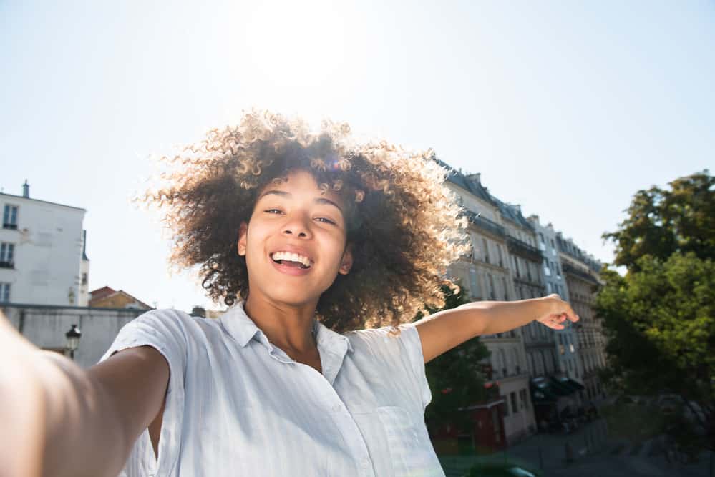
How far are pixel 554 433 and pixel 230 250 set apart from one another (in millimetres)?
34325

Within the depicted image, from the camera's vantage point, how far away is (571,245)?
58.6 metres

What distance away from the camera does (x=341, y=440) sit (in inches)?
53.6

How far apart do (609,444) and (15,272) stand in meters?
35.2

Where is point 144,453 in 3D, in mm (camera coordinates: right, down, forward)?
(-519, 524, 1105)

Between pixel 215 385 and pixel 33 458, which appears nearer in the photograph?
pixel 33 458

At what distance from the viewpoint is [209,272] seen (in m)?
2.57

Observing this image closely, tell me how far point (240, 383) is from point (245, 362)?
0.11 meters

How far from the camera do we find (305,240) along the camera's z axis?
1.82m

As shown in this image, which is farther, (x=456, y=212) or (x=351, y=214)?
(x=456, y=212)

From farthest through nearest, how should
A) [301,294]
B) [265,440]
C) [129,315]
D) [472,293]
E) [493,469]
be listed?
[472,293] > [129,315] > [493,469] > [301,294] > [265,440]

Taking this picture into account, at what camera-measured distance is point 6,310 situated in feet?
46.1

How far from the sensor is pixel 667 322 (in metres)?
17.4

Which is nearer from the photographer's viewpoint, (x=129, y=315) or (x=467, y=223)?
(x=467, y=223)

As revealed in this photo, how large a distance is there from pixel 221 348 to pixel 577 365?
49386 millimetres

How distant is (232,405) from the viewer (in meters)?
1.21

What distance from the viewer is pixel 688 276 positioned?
17.5 meters

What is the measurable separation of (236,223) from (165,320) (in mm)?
1239

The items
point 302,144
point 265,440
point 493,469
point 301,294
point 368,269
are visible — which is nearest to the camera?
point 265,440

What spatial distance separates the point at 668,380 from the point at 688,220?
10344 mm

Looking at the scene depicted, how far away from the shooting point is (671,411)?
1738cm

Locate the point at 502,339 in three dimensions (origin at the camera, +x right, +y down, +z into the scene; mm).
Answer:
(9638, 6695, 30141)

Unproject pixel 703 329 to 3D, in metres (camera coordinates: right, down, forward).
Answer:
(12.37, 3.24, 16.22)
